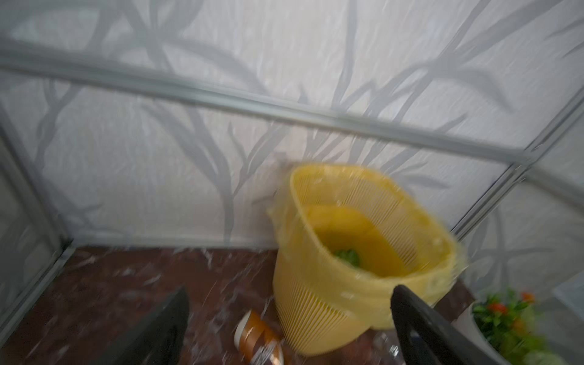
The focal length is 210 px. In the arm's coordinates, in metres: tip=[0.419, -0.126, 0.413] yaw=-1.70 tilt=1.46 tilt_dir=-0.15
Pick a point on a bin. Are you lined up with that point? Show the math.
Bin: at (341, 207)
Where the gripper would land if lowered vertically: below the picture
Gap right in the picture ≈ 0.177 m
Gap up in the picture ≈ 0.337 m
Picture right, in the arm's axes = (cos(yaw), sin(yaw)) = (cos(-1.70), sin(-1.70)) = (-0.129, -0.992)
Picture up, in the arm's axes = (-sin(yaw), cos(yaw)) = (0.992, -0.129)
Move = gap right * picture right + gap up * picture up = 0.177 * (-0.129, -0.992) + 0.337 * (0.992, -0.129) = (0.311, -0.219) m
Goal = tip + move = (0.419, -0.126) + (0.311, -0.219) = (0.730, -0.345) m
Distance to move = sqrt(0.311^2 + (-0.219)^2) = 0.380 m
Lined up (within 0.02 m)? 0.380 >= 0.02, so no
